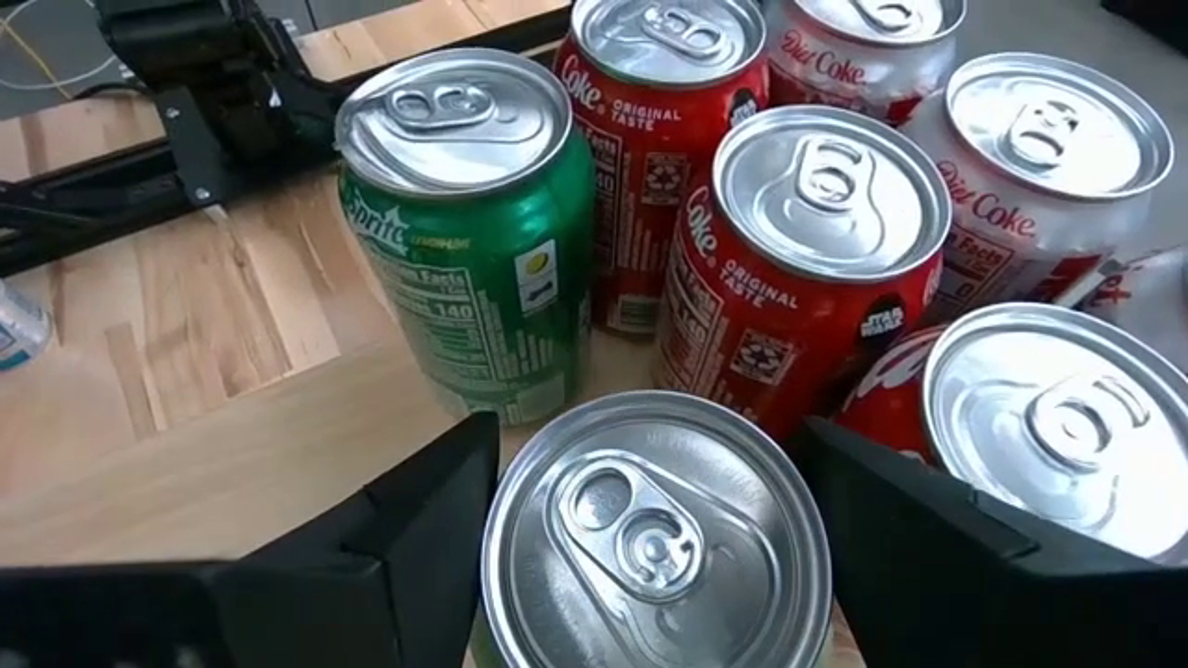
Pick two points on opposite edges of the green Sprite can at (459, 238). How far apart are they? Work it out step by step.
Physical size ≈ 5.8 cm
Opposite edges: (361, 246), (593, 228)
Apparent size = √((593 − 361)² + (246 − 228)²) = 233 px
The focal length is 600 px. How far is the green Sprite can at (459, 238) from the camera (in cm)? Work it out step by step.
Distance from the camera = focal length × physical size / apparent size = 600 × 5.8 / 233 = 14.9 cm
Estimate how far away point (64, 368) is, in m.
0.398
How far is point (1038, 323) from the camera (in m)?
0.116
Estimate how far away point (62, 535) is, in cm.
20.7
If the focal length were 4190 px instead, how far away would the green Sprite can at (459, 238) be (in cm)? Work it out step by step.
Distance from the camera = focal length × physical size / apparent size = 4190 × 5.8 / 233 = 104.3 cm
